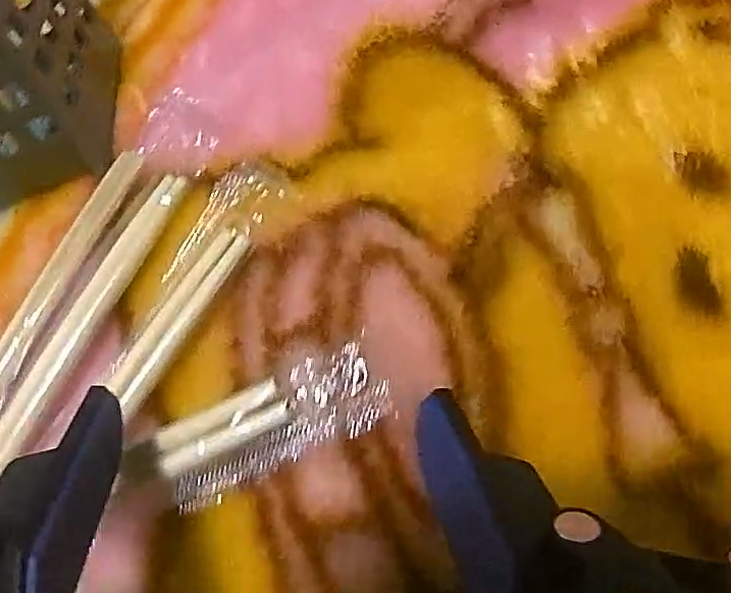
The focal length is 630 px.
Operator: How far off is the spot at <98, 291> from whoever took this picture?
Robot: 150 mm
Operator: Which of these two is further from the camera: the spot at <630, 583>, the spot at <49, 229>?
Robot: The spot at <49, 229>
Operator: In this picture, how far from the camera is the spot at <108, 452>?
Robot: 105 mm
Operator: I'm trying to figure out if the spot at <619, 539> or the spot at <98, 127> is closer to the camera. Which?
Robot: The spot at <619, 539>
Operator: How far from the camera would you say the spot at <127, 235> is?
Robot: 156 mm
